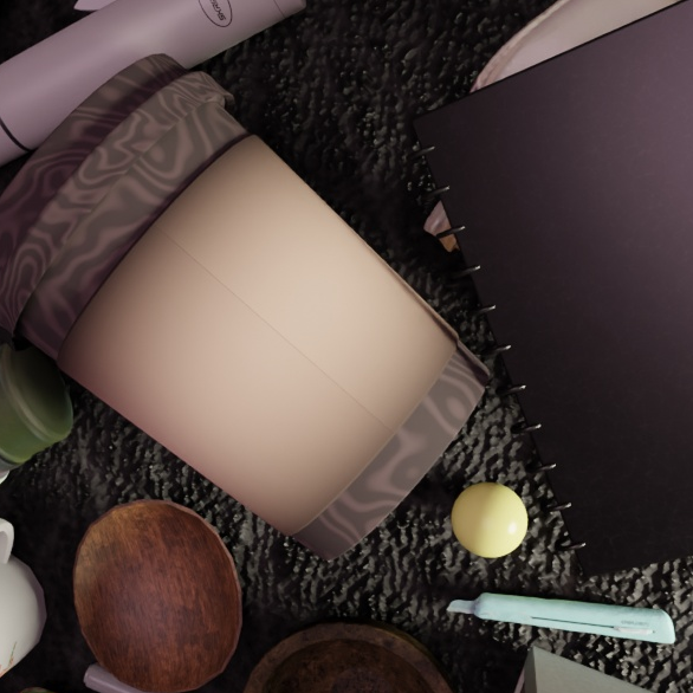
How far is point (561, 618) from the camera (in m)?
0.585
